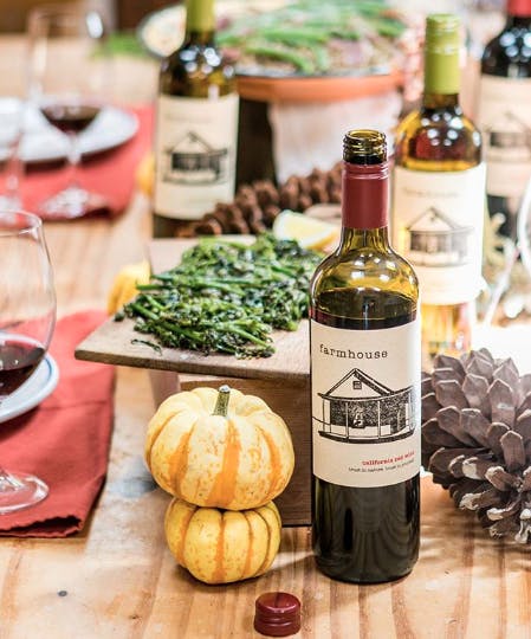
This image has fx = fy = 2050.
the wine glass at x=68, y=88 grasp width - 0.08 m
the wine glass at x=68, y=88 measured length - 0.22 m
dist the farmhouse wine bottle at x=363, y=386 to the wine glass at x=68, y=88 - 0.91 m
